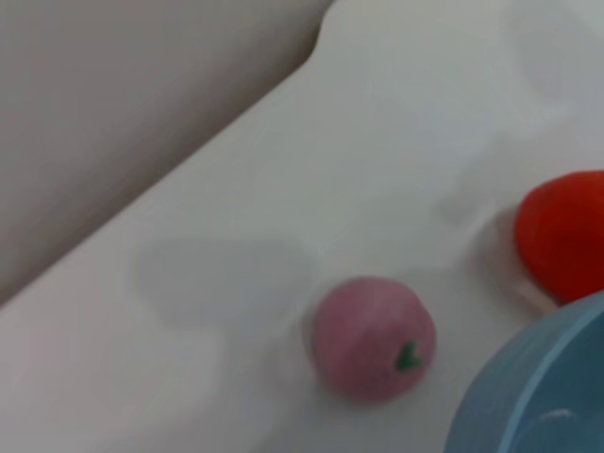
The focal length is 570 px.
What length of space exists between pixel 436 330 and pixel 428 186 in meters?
0.102

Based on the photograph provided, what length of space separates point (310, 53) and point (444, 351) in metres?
0.256

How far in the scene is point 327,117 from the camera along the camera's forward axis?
392 mm

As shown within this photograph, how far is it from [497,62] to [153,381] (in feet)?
1.025

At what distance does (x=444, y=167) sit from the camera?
1.227 ft

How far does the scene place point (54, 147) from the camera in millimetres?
327

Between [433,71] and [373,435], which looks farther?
[433,71]

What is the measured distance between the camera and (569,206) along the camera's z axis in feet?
1.000

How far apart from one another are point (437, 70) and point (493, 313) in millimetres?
178

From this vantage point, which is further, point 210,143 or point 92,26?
point 210,143

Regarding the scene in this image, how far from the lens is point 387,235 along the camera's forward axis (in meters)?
0.354

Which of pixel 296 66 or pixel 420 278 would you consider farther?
pixel 296 66

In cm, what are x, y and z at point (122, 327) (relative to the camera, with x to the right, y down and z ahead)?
(-10.0, 5.6, 33.3)

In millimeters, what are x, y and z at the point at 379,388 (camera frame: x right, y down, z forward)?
(42, 80, 289)

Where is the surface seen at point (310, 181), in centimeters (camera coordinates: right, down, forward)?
(0.9, -3.1, 37.1)

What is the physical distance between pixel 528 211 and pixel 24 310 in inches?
11.67

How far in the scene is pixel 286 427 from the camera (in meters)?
0.308

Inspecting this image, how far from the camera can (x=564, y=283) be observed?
12.43 inches

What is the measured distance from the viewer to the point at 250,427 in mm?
308

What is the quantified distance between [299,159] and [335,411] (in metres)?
0.161

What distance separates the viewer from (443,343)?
12.81 inches
